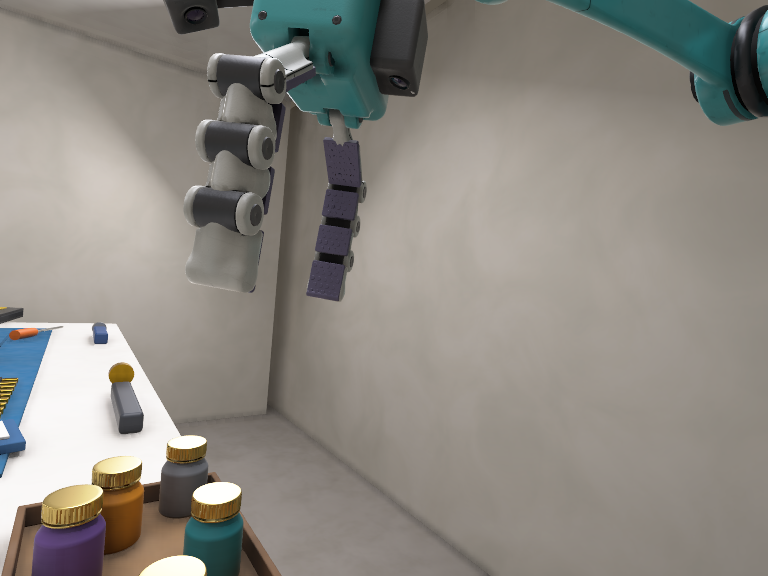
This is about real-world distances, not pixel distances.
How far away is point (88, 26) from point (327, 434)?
8.908 feet

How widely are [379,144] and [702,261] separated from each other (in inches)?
67.41

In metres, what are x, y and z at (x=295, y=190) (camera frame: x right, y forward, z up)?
(-0.679, 3.353, 0.748)

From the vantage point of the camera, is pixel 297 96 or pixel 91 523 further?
pixel 91 523

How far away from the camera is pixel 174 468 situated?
54.6 cm

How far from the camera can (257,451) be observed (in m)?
2.597

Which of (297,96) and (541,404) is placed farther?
(541,404)

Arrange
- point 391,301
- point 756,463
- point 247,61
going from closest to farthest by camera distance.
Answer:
1. point 247,61
2. point 756,463
3. point 391,301

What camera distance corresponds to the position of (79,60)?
8.291ft

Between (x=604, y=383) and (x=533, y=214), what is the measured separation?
0.622 meters

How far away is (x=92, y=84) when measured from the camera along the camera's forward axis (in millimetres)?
2569

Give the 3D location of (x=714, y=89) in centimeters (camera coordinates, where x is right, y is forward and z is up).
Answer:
(32.4, 42.8, 19.5)

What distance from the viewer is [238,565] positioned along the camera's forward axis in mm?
445

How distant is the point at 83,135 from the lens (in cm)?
255.8

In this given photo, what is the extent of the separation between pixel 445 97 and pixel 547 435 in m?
1.495

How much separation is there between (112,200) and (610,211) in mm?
2707

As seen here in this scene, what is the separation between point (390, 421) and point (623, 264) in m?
1.344

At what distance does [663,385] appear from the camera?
119.8cm

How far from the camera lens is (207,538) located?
1.377 ft

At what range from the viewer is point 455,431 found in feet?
5.991

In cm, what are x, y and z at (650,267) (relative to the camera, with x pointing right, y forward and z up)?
(75.8, 124.4, 5.8)

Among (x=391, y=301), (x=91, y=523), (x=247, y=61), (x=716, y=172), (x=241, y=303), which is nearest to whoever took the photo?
(x=247, y=61)

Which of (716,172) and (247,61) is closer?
(247,61)
